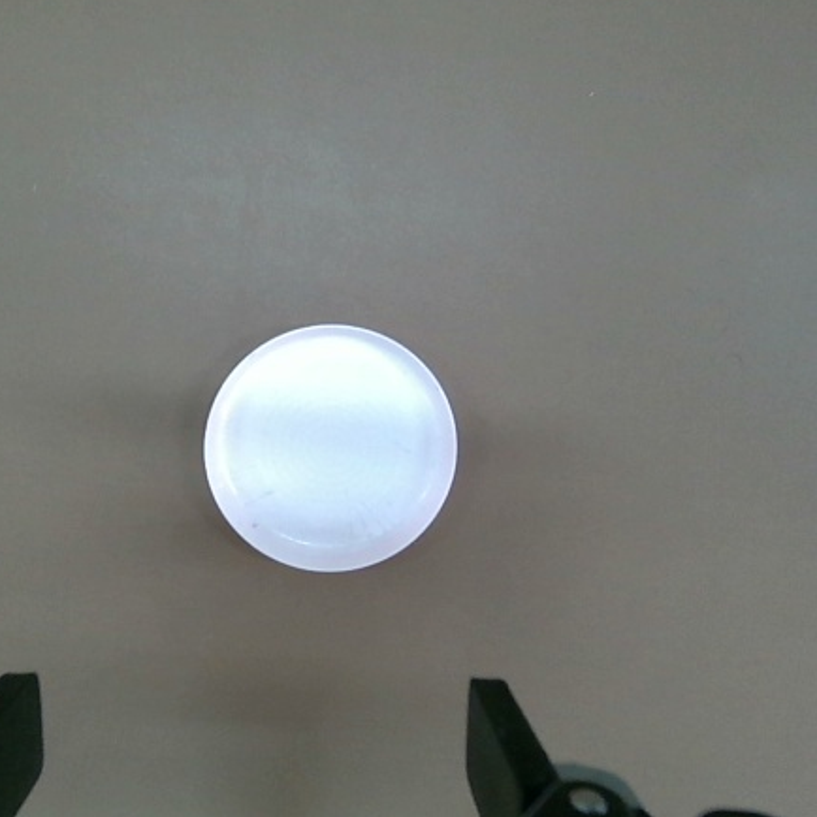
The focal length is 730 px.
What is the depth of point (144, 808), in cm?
60.7
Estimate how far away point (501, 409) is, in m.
0.547
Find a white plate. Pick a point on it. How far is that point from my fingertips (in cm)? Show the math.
Where the fingertips would meet: pixel (261, 695), depth ≈ 16.4 cm
White plate: pixel (332, 426), depth ≈ 54.2 cm
Ahead = object depth − fingertip depth = 54.2 − 16.4 = 37.8 cm
Right of the fingertips ≈ 2.8 cm
Down from the fingertips ≈ -6.3 cm
Total distance = √(ahead² + right² + down²) = √(37.8² + 2.8² + (-6.3)²) = 38.4 cm
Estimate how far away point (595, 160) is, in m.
0.514
